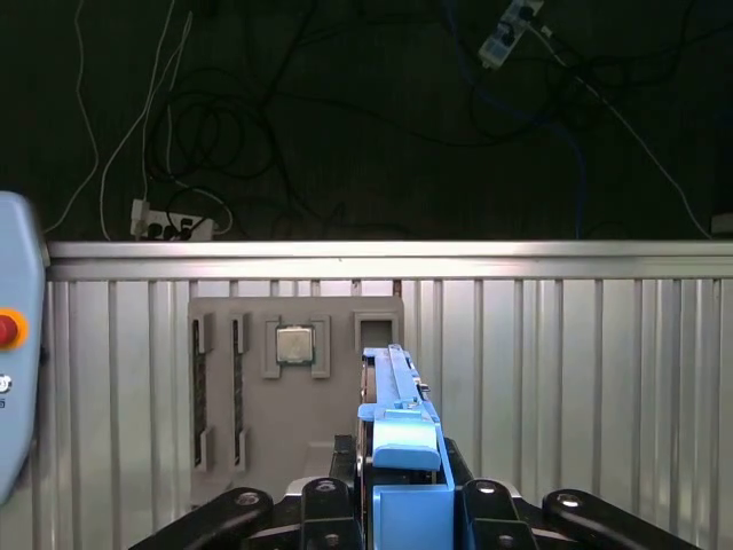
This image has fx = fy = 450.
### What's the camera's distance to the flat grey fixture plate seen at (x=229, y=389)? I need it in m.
0.43m

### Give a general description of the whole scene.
A gripper with black fingers and a bright blue part reaches up from the bottom over a ribbed metal work surface, where a grey plate holds a small square silver piece. Past the surface's edge is a dark area with tangled cables and power strips. Part of a pale blue handheld device with a red button shows at the left edge.

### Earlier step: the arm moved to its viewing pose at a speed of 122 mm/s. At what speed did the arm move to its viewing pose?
122 mm/s

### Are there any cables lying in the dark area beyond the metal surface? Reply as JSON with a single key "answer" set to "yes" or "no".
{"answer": "yes"}

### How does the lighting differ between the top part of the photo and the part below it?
The top is dark and shadowy, while the part below it is much more brightly lit.

